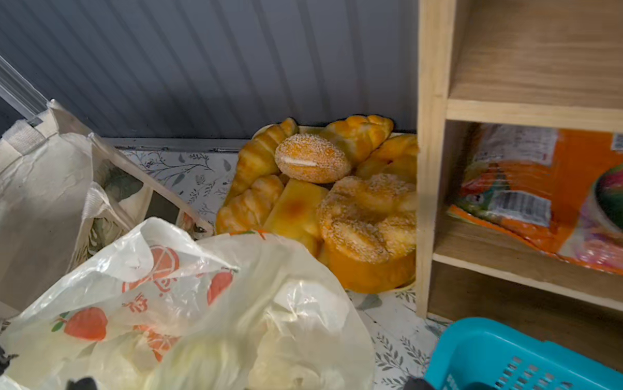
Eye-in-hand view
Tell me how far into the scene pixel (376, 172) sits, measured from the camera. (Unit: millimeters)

Around 484 mm.

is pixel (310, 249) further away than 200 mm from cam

Yep

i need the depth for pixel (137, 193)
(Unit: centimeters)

40.4 cm or so.

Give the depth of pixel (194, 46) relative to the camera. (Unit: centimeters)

Around 50.4 cm.

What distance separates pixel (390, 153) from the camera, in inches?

The depth is 20.4 in.

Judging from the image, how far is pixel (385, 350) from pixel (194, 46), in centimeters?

I'd say 46.4 cm.

